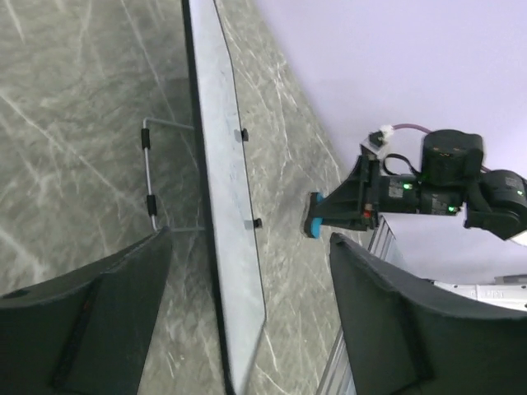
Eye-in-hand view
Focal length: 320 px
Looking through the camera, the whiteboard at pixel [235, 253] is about 27 centimetres away.
